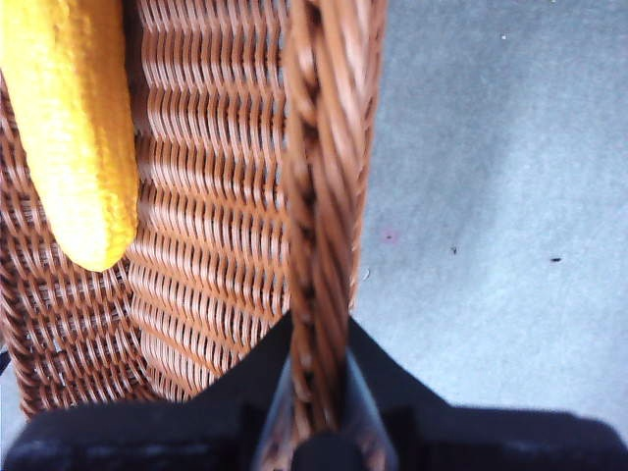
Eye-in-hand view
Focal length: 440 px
From the viewpoint of this photo, the corn at column 71, row 127 is 18 cm away.
The spot at pixel column 261, row 378 lies at a distance from the spot at pixel column 112, row 317 of about 19 cm.
In camera coordinates, the spot at pixel column 61, row 27 has a depth of 17 cm.
The spot at pixel column 247, row 358 appears at a camera distance of 10 cm.
The depth of the spot at pixel column 21, row 389 is 22 cm.
The distance between the lens and the spot at pixel column 400, row 237 is 27 cm.
The z-distance from the camera to the spot at pixel column 112, row 317 is 24 cm.
